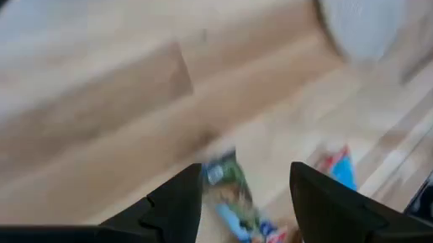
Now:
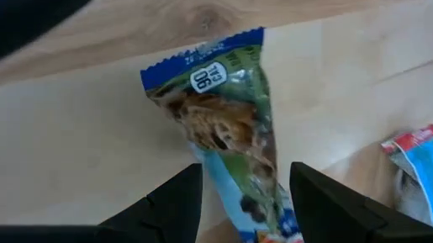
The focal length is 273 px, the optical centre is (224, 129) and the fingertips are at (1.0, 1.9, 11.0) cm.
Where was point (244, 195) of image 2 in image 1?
[240, 219]
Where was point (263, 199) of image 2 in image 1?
[250, 219]
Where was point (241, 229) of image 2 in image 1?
[241, 239]
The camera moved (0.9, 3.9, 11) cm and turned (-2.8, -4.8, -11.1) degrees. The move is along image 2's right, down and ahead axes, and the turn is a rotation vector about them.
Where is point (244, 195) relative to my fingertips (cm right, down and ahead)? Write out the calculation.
Match in image 1: (240, 219)
Lens distortion: small, but the parallax is too slight for a reliable depth
Depth by eye: about 11.8 cm
Right of the camera = (x - centre x) * depth / focal length = (244 - 224) * 11.8 / 273 = 0.9 cm
Down from the camera = (y - centre y) * depth / focal length = (195 - 129) * 11.8 / 273 = 2.9 cm
From the fingertips = (right, down, depth) - fingertips = (0.9, 2.9, 11.8) - (1.0, 1.9, 11.0) = (-0.1, 1.0, 0.8) cm
Would the fingertips close on that exact spot? maybe
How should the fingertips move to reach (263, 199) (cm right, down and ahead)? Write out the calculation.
Match in image 1: (250, 219)
Lens distortion: small, but the parallax is too slight for a reliable depth
Depth by eye: about 11.6 cm
Right of the camera = (x - centre x) * depth / focal length = (263 - 224) * 11.6 / 273 = 1.7 cm
Down from the camera = (y - centre y) * depth / focal length = (199 - 129) * 11.6 / 273 = 3.0 cm
From the fingertips = (right, down, depth) - fingertips = (1.7, 3.0, 11.6) - (1.0, 1.9, 11.0) = (0.7, 1.1, 0.6) cm
Would the fingertips close on that exact spot? maybe
